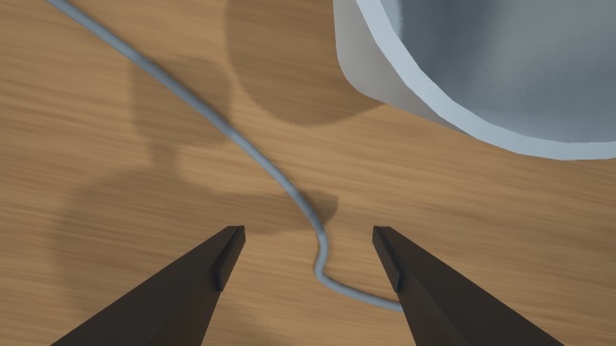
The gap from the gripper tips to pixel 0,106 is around 20.6 cm.
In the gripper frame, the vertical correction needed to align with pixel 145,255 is 4.8 cm down.
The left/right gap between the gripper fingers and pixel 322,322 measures 1.2 cm right.
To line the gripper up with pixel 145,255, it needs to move 12.3 cm left.
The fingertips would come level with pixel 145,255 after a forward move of 4.4 cm.
